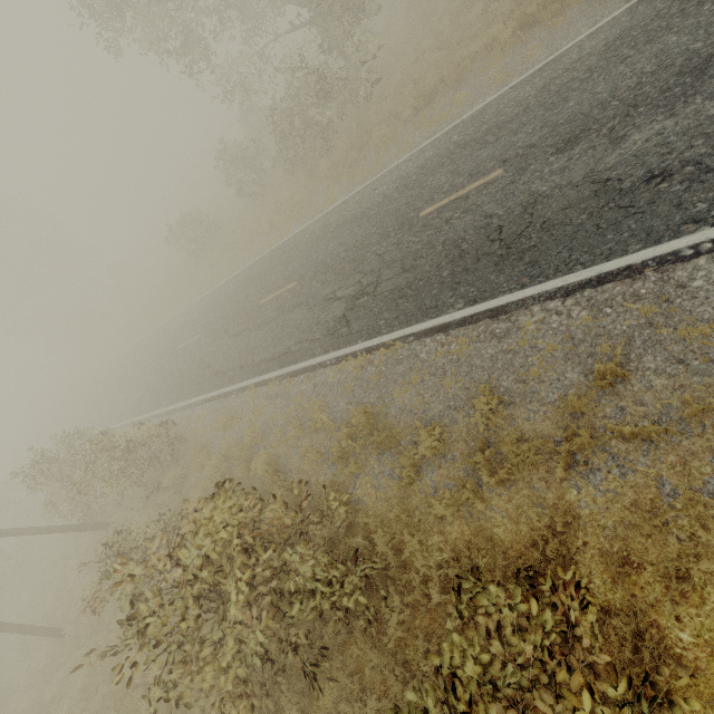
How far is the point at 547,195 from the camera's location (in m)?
7.14

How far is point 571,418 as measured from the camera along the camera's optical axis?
5281 mm

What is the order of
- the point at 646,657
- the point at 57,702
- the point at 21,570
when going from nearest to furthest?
the point at 646,657
the point at 57,702
the point at 21,570

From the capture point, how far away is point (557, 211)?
22.4ft

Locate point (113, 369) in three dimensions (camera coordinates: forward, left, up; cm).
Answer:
(2734, 1867, -98)

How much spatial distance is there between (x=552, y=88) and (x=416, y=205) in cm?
400

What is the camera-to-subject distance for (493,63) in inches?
441

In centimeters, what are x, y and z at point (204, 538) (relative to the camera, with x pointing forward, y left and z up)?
(508, 217, -258)

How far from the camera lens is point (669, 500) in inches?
167

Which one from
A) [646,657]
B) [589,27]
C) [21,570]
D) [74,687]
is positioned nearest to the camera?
[646,657]

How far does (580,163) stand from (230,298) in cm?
1444

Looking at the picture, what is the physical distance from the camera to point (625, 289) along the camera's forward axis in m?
5.58

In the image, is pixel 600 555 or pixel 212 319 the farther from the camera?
pixel 212 319

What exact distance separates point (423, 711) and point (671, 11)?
12.3 metres

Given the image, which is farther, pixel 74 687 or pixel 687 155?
pixel 74 687

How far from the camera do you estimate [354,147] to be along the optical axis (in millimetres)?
15531

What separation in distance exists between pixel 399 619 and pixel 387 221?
9.61 meters

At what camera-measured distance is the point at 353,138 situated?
15328 mm

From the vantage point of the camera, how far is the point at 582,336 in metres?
5.71

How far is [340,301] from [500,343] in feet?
16.8

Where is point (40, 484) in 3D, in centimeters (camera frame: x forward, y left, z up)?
(1268, 1123, -454)
